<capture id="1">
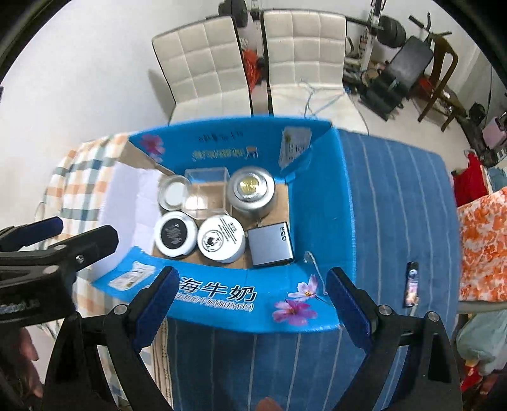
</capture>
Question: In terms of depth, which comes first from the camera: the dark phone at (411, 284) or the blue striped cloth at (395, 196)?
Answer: The dark phone

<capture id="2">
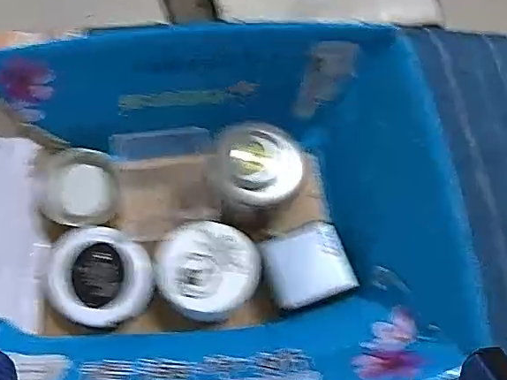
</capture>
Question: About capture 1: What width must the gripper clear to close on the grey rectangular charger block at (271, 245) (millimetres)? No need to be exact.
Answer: About 56 mm

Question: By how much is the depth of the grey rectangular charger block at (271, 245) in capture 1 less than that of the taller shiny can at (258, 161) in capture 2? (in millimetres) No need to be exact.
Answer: 127 mm

